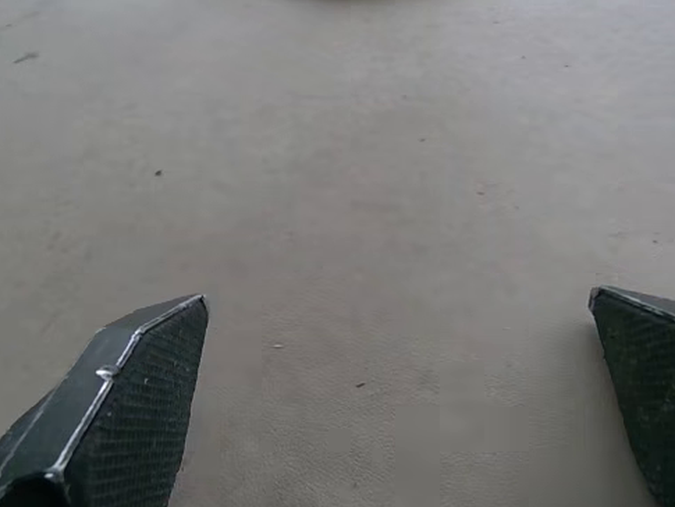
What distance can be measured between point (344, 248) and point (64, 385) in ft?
0.232

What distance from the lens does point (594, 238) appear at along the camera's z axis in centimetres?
11.7

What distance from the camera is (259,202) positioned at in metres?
0.140

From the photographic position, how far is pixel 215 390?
10.6 centimetres

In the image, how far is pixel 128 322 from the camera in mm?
79

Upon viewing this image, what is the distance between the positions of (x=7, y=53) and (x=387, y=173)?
0.176 metres

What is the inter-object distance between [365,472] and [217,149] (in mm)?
101

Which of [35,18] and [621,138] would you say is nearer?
[621,138]

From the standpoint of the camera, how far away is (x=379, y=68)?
0.173 m

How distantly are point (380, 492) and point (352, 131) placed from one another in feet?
0.320

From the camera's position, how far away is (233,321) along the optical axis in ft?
0.381

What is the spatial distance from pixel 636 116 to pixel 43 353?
6.06 inches

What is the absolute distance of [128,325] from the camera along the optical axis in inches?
3.07

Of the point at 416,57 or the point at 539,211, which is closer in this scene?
the point at 539,211

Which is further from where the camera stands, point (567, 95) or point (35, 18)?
point (35, 18)

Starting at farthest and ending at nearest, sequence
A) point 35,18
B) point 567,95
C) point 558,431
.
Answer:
point 35,18
point 567,95
point 558,431

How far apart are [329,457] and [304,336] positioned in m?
0.026

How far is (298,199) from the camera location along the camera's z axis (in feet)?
0.454

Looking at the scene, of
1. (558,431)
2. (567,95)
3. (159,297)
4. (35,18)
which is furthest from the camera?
(35,18)

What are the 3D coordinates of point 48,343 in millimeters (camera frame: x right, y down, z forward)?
(-63, 19, 119)

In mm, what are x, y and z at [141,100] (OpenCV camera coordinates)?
(-64, -50, 180)

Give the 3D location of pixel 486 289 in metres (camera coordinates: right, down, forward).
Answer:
(0.031, 0.007, 0.113)

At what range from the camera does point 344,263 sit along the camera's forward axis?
0.401ft
